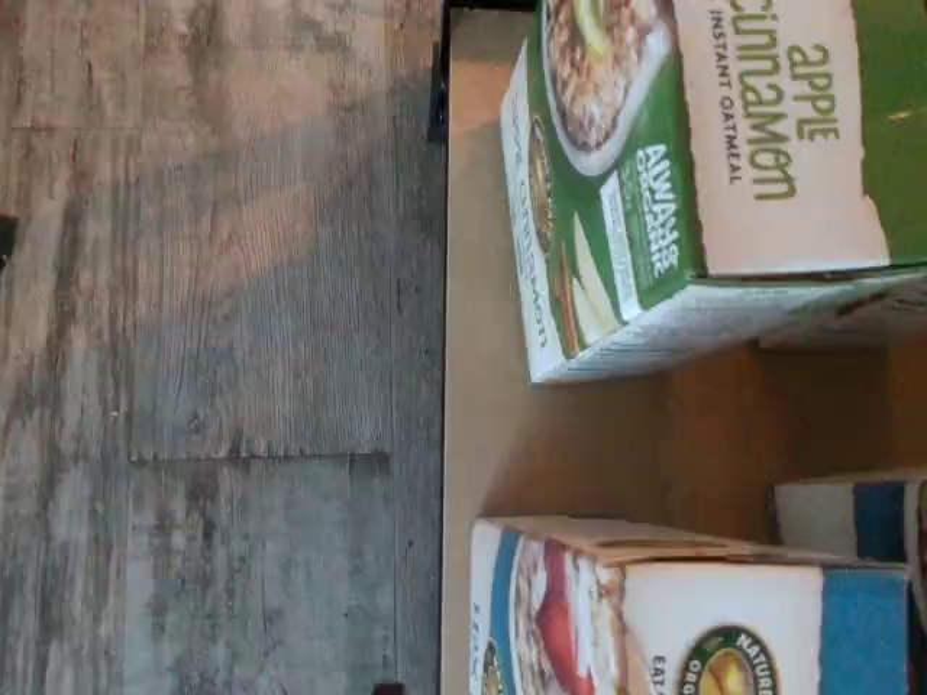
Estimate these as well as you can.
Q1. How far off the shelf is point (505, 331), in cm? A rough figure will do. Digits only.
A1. 0

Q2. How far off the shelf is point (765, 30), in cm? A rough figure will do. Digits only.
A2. 20

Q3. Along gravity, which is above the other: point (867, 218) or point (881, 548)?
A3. point (867, 218)

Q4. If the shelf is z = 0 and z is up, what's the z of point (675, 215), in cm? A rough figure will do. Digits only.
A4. 20

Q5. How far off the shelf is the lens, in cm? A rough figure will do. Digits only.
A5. 38

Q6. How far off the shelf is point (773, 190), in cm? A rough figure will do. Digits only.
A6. 20

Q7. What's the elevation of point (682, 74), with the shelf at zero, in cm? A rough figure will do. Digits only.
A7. 20

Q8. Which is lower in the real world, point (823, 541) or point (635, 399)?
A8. point (635, 399)

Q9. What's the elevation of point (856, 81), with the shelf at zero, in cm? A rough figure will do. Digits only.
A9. 20

